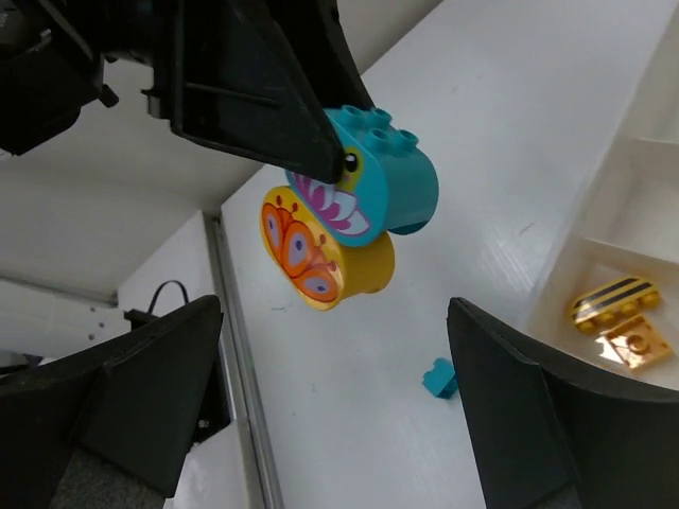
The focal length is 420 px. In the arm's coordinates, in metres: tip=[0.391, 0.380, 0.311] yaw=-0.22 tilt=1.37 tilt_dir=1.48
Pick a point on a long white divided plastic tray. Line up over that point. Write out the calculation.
Long white divided plastic tray: at (621, 233)
Spot straight below the gripper: (520, 396)
Gap right in the picture ≈ 0.108 m
Gap up in the picture ≈ 0.127 m
Picture right, in the arm's axes = (cos(yaw), sin(yaw)) = (cos(-0.22), sin(-0.22)) = (0.976, -0.218)
Picture up, in the arm's axes = (-sin(yaw), cos(yaw)) = (0.218, 0.976)
Move = gap right * picture right + gap up * picture up = 0.108 * (0.976, -0.218) + 0.127 * (0.218, 0.976) = (0.133, 0.100) m
Goal = tip + move = (0.391, 0.380) + (0.133, 0.100) = (0.524, 0.480) m
Distance to move = sqrt(0.133^2 + 0.100^2) = 0.166 m
Lined up to begin with (within 0.02 m)? 0.166 >= 0.02, so no
